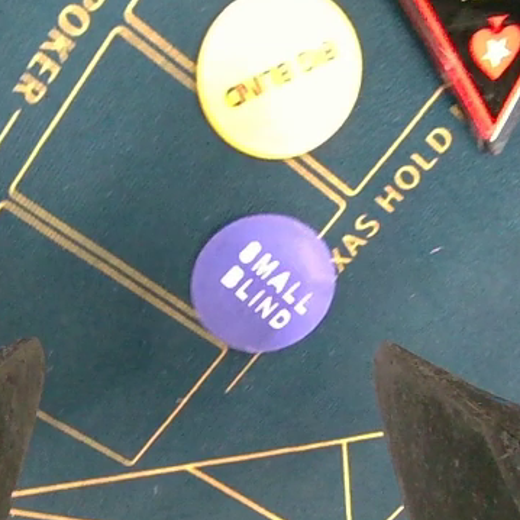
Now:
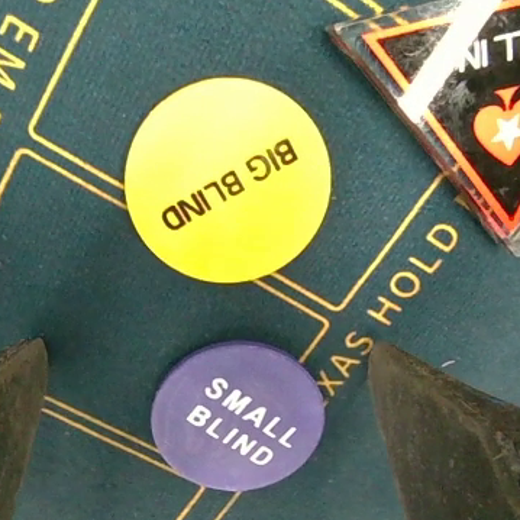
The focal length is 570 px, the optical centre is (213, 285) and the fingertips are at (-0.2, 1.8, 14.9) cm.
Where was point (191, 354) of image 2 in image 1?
[231, 223]
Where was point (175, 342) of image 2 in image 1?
[220, 210]
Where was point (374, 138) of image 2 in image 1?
[395, 50]
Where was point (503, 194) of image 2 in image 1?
[489, 103]
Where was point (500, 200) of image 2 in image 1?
[486, 109]
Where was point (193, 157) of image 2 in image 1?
[255, 47]
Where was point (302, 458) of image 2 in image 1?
[313, 323]
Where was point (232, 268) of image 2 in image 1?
[275, 145]
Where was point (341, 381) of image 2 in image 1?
[349, 259]
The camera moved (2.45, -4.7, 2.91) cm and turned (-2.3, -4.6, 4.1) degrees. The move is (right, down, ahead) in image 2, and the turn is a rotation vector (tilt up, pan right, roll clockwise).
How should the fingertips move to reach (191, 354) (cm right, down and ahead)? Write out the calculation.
Same point in image 1: (231, 223)
Lens distortion: small
Without the rotation = (231, 223) rotated by (2.3, 4.6, -4.1) degrees = (272, 197)
Shift in y = 197 - 354 = -157 px
Pixels from centre = 197 - 285 = -88 px
Depth = (focal length * move down - pixels from centre * move ahead) / shift = (570 * (-4.7) - (-88) * 2.91) / (-157) = (-2679 - (-256.08)) / (-157) = -2422.92 / (-157) = 15.4 cm
Right of the camera = (x - centre x) * depth / focal length = (191 - 213) * 15.4 / 570 = -0.6 cm
Down from the camera = (y - centre y) * depth / focal length = (354 - 285) * 15.4 / 570 = 1.9 cm
Offset = (right, down, depth) - fingertips = (-0.6, 1.9, 15.4) - (-0.2, 1.8, 14.9) = (-0.4, 0.1, 0.5) cm
Would the fingertips close on that exact spot? yes
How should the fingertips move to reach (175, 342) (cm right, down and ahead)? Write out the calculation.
Same point in image 1: (220, 210)
Lens distortion: small
Without the rotation = (220, 210) rotated by (2.3, 4.6, -4.1) degrees = (260, 184)
Shift in y = 184 - 342 = -158 px
Pixels from centre = 184 - 285 = -101 px
Depth = (focal length * move down - pixels from centre * move ahead) / shift = (570 * (-4.7) - (-101) * 2.91) / (-158) = (-2679 - (-293.91)) / (-158) = -2385.09 / (-158) = 15.1 cm
Right of the camera = (x - centre x) * depth / focal length = (175 - 213) * 15.1 / 570 = -1.0 cm
Down from the camera = (y - centre y) * depth / focal length = (342 - 285) * 15.1 / 570 = 1.5 cm
Offset = (right, down, depth) - fingertips = (-1.0, 1.5, 15.1) - (-0.2, 1.8, 14.9) = (-0.8, -0.3, 0.2) cm
Would the fingertips close on that exact spot? yes
